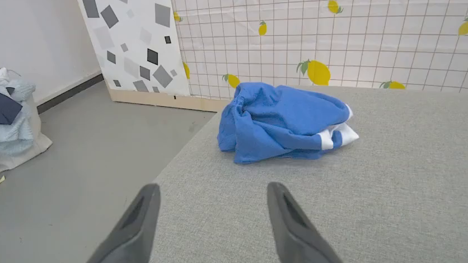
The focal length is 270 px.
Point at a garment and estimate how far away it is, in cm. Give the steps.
Pixel: (282, 122)
Opposite edges: (219, 125), (352, 115)
Size in the image = √((352 − 219)² + (125 − 115)²) = 133 px
Physical size ≈ 16.0 cm
Depth = focal length × physical size ÷ size in the image = 270 × 16.0 ÷ 133 = 32.5 cm
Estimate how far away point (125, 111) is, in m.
1.477
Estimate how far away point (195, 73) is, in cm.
120.1
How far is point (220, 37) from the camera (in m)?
1.052
